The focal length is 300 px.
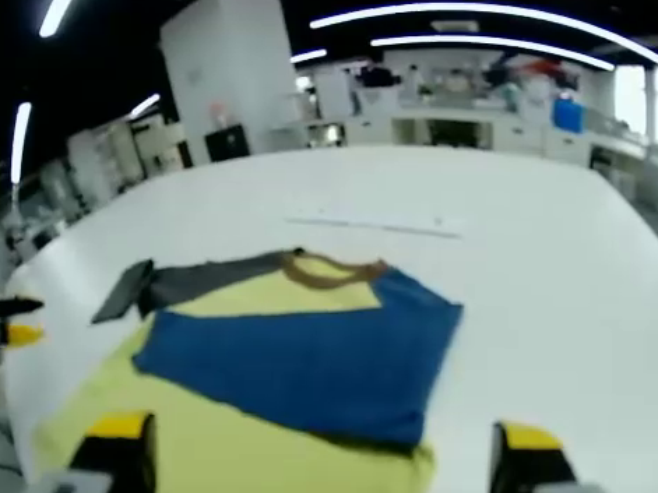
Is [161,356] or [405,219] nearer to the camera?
[161,356]

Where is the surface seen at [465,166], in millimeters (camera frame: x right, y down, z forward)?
(342, -208, 667)

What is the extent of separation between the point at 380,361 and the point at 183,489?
18.4 centimetres

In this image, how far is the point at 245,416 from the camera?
0.193m

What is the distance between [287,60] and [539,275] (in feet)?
11.783

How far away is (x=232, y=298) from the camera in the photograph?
1.086ft

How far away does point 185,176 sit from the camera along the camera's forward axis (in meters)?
1.321

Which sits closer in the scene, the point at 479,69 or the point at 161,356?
the point at 161,356

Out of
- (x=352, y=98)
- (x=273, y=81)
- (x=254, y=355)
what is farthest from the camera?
(x=273, y=81)

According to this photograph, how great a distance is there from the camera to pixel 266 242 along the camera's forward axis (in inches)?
18.01

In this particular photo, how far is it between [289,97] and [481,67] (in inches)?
185.08

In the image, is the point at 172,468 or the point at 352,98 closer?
the point at 172,468

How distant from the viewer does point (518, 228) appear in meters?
0.375

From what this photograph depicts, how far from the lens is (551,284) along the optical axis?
0.262m

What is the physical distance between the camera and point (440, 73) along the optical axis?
5066mm

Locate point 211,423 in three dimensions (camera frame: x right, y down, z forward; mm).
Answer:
(-93, 138, 188)

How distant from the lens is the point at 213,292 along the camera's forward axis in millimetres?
351

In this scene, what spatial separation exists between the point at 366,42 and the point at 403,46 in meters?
0.943

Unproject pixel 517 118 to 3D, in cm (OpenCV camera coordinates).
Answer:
(141.0, -102.0, 173.8)

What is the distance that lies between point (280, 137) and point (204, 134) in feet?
2.691

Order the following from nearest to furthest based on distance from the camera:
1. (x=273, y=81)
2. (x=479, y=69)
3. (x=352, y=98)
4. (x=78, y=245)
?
(x=78, y=245)
(x=352, y=98)
(x=273, y=81)
(x=479, y=69)

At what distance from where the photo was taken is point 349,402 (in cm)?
18.7

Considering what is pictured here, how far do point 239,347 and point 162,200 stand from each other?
918mm
